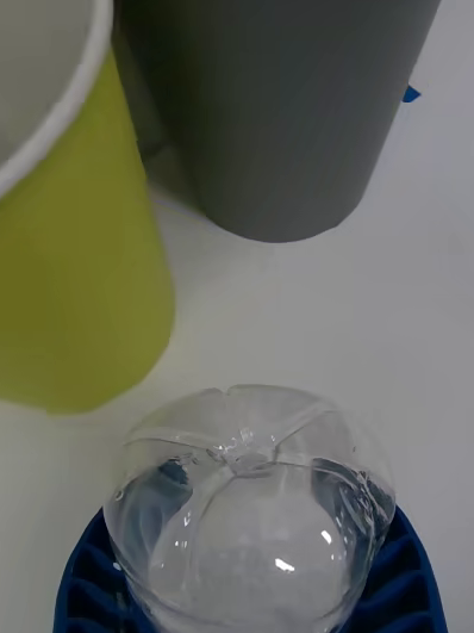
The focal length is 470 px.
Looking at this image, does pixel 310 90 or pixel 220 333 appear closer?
pixel 310 90

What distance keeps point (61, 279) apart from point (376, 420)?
0.221m

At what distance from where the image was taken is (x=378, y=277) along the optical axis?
35.7cm

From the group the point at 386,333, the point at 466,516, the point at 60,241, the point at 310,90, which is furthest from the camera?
the point at 386,333

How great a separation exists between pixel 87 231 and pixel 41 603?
244 mm

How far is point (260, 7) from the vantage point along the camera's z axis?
7.30 inches

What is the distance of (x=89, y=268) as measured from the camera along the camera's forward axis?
8.17 inches

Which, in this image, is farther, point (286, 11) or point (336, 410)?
point (336, 410)

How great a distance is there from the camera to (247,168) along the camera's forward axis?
0.298 m

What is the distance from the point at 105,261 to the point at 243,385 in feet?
0.459

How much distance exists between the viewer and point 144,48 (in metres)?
0.243

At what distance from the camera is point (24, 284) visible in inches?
7.05

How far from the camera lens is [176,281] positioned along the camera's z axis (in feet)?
1.230

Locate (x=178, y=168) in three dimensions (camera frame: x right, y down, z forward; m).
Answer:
(-0.051, -0.129, 0.417)

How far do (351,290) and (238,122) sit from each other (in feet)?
0.513

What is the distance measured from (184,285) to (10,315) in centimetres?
19.0

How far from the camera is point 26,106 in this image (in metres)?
0.270

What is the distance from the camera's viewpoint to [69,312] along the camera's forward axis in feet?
0.717

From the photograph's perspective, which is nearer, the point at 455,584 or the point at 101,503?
the point at 455,584

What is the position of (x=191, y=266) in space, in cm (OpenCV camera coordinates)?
(-3.7, -4.0, 37.9)

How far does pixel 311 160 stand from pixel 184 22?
111mm

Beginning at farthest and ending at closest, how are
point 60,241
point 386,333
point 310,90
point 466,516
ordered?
1. point 386,333
2. point 466,516
3. point 310,90
4. point 60,241

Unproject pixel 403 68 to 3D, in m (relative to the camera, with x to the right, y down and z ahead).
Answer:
(0.088, -0.131, 0.248)
